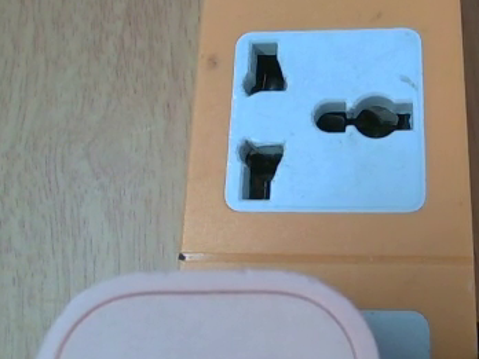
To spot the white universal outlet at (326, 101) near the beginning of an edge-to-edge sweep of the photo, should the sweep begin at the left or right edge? Right
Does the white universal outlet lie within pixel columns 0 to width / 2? No
